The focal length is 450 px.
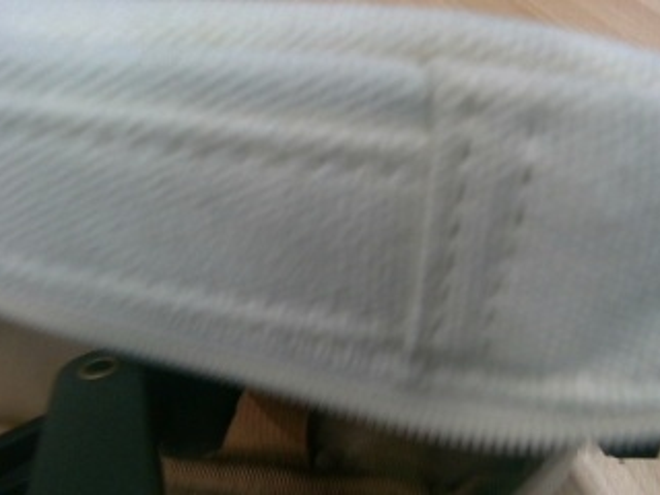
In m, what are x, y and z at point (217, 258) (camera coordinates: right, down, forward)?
(-0.016, 0.002, 0.064)

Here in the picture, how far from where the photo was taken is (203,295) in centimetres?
6.5

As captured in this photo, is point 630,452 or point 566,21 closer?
point 630,452

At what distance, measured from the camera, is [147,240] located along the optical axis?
66 mm

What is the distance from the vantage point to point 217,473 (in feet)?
0.278

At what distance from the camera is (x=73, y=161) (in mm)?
66

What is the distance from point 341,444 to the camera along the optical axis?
9.1 centimetres

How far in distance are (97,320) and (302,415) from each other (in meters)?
0.044

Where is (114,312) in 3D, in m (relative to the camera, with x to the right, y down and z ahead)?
(-0.031, 0.010, 0.067)

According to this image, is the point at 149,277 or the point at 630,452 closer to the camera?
the point at 149,277

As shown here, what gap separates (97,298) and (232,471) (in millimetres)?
43

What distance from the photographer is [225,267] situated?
64 millimetres

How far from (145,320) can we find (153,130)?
2.7 cm

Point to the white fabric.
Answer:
(349, 207)

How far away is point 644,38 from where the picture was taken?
15.4 cm

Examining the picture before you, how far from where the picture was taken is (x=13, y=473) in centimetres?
9.7

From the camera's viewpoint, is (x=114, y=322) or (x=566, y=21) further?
(x=566, y=21)

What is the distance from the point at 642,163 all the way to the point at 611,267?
1.4cm
